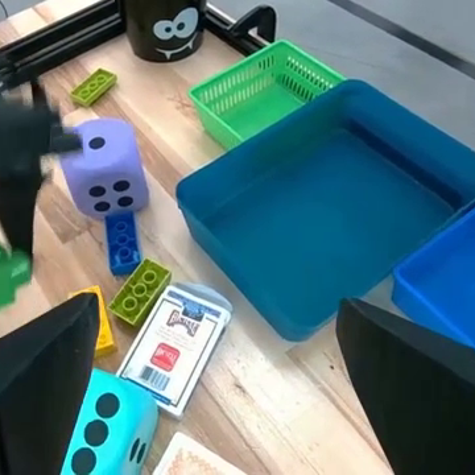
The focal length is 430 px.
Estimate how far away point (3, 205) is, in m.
0.333
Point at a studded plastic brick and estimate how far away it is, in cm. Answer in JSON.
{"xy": [120, 230], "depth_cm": 45.4}
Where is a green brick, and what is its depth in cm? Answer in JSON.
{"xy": [139, 294], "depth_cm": 41.8}
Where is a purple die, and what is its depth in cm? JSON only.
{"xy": [103, 170], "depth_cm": 41.9}
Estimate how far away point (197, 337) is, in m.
0.385
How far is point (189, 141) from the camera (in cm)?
53.8
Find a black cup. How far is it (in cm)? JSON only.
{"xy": [165, 31], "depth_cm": 57.5}
